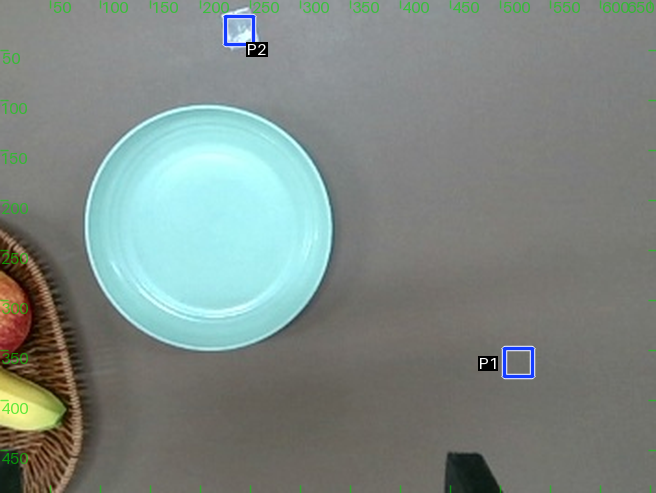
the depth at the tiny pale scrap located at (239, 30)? 56.7 centimetres.
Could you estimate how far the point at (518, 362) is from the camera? 61.0 centimetres.
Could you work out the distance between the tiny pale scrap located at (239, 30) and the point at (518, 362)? 35.6 centimetres.
